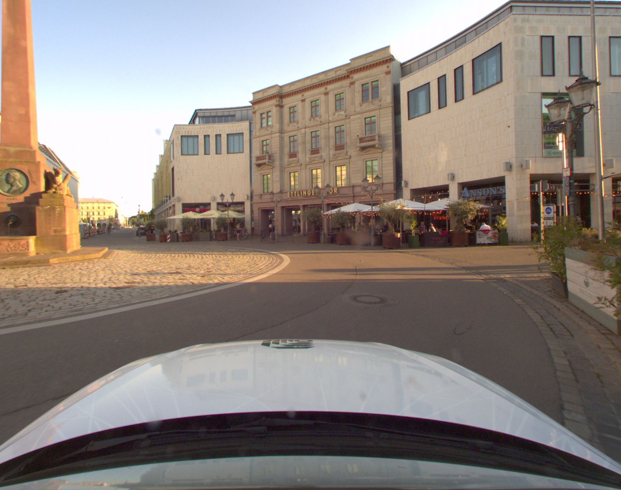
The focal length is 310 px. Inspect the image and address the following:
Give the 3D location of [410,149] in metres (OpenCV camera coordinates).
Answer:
(8.53, -8.28, 27.71)

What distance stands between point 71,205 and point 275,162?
81.2 ft

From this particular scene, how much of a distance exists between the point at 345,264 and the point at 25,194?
488 inches

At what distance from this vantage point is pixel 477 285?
7.78 meters

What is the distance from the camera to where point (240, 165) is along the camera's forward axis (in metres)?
37.8

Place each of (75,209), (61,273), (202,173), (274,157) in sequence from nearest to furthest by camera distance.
(61,273), (75,209), (274,157), (202,173)

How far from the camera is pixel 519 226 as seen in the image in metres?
20.5

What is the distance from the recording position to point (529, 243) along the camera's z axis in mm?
7109

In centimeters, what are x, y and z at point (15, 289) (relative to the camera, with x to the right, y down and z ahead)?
(-661, 100, 655)

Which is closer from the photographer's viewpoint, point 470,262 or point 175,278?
point 175,278

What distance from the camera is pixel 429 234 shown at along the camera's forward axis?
18.8m

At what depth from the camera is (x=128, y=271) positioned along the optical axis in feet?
30.2

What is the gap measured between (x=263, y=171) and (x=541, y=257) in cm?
3201

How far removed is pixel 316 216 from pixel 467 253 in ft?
41.1

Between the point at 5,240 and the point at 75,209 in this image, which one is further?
the point at 75,209

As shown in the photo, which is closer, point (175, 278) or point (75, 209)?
point (175, 278)

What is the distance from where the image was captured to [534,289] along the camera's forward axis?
7146 millimetres

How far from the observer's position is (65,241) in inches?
448

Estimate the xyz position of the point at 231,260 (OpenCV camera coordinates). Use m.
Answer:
(-3.08, 0.59, 11.98)

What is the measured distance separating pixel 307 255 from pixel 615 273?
11.1 metres

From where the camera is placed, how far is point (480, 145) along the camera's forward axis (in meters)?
22.4

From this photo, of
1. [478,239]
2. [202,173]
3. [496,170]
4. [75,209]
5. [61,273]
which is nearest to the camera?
[61,273]

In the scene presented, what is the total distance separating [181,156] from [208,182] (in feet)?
15.5
